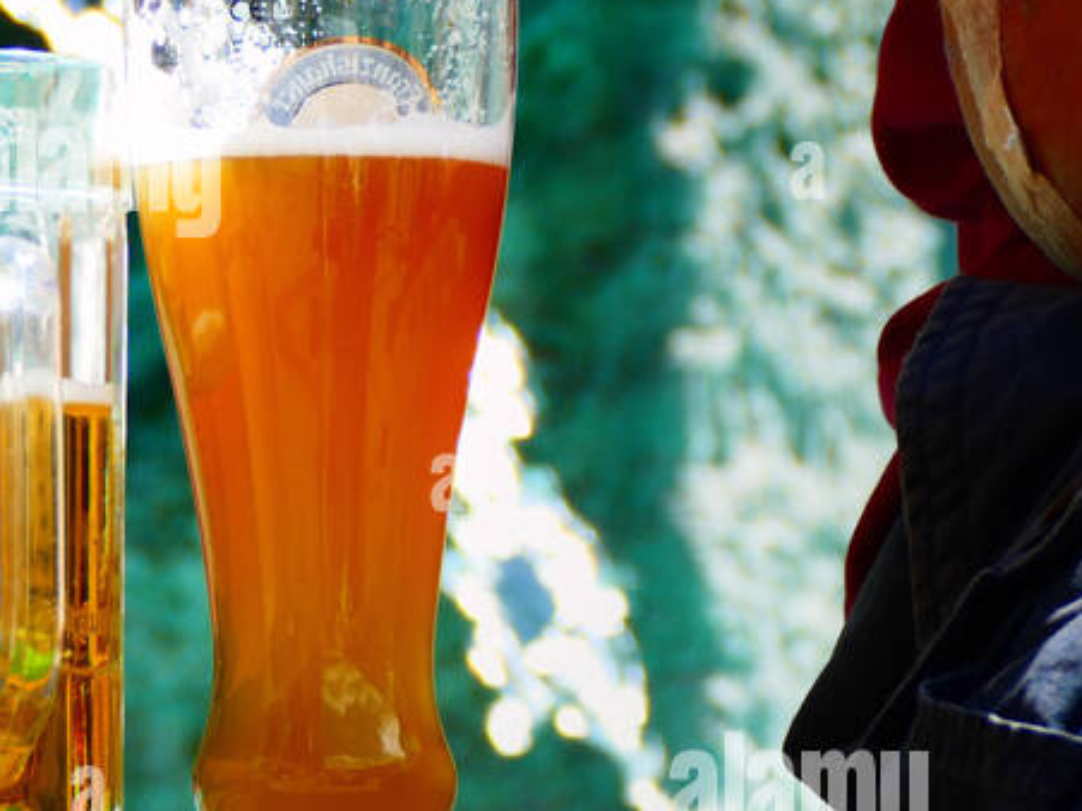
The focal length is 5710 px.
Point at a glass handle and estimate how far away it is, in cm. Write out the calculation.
Position in the image: (5, 517)
Edge pixels: (5, 797), (10, 236)
Size in the image = √((10 − 5)² + (797 − 236)²) = 561 px
True size ≈ 12.0 cm
Depth = focal length × true size / size in the image = 5710 × 12.0 / 561 = 122.1 cm
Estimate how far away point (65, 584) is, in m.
1.22
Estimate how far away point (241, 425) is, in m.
1.25
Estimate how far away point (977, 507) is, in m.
1.23
